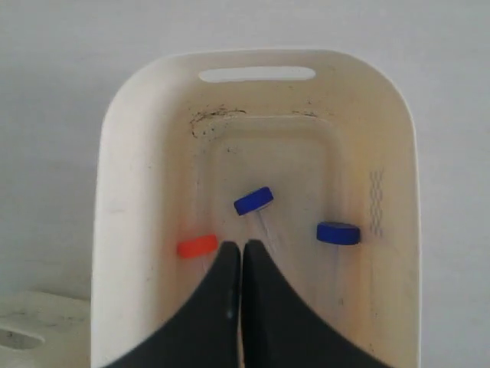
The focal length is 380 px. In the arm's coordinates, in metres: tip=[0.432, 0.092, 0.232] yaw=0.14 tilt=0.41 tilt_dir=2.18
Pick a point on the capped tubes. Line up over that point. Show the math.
Capped tubes: pixel (253, 201)
Where the gripper would land: (286, 205)
Gap right in the image ≈ -0.026 m
Gap up in the image ≈ 0.006 m
Image right, in the arm's axes = (cos(yaw), sin(yaw)) = (cos(0.14), sin(0.14)) = (0.990, 0.140)
Image up, in the arm's axes = (-sin(yaw), cos(yaw)) = (-0.140, 0.990)
Move = gap right × image right + gap up × image up = -0.026 × (0.990, 0.140) + 0.006 × (-0.140, 0.990) = (-0.027, 0.002) m
Goal = tip + move = (0.432, 0.092) + (-0.027, 0.002) = (0.405, 0.094) m
Distance to move = √((-0.027)² + 0.002²) = 0.027 m
Lined up before moving (within 0.02 m)? 0.027 ≥ 0.02, so no
